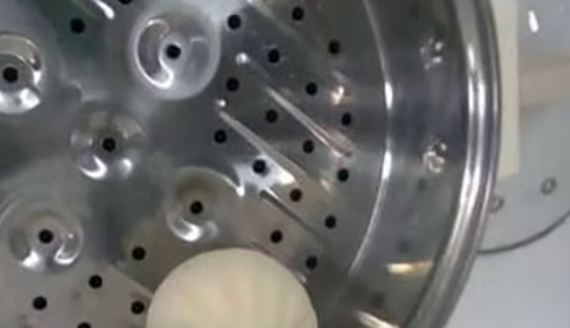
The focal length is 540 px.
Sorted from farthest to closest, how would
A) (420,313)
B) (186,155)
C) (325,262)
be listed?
(325,262) → (186,155) → (420,313)

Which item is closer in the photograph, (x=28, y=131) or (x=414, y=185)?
(x=28, y=131)

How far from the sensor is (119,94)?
0.243 meters

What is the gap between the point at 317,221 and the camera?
0.922ft

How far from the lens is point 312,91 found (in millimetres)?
278

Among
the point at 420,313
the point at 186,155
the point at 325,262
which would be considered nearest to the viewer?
the point at 420,313

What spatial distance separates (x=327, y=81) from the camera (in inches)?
10.96

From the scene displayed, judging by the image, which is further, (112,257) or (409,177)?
(409,177)

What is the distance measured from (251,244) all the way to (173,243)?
0.128 feet

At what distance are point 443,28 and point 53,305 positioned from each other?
0.693 feet

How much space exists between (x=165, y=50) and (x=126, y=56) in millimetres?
18

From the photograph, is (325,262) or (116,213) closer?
(116,213)

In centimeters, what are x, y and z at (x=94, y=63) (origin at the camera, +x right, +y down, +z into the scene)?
(-8.5, -4.5, 23.8)

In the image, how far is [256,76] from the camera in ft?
0.872

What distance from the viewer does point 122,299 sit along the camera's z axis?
251 millimetres

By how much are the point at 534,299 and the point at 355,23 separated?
0.373m

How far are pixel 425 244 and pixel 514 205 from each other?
292 mm

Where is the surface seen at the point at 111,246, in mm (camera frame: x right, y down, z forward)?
(-82, 39, 247)

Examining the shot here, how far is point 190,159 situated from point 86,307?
87 mm

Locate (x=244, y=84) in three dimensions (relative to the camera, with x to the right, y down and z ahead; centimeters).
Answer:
(-2.0, -3.7, 26.4)

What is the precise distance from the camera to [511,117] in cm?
26.2

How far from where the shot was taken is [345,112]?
0.282 meters

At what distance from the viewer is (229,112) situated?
0.860ft
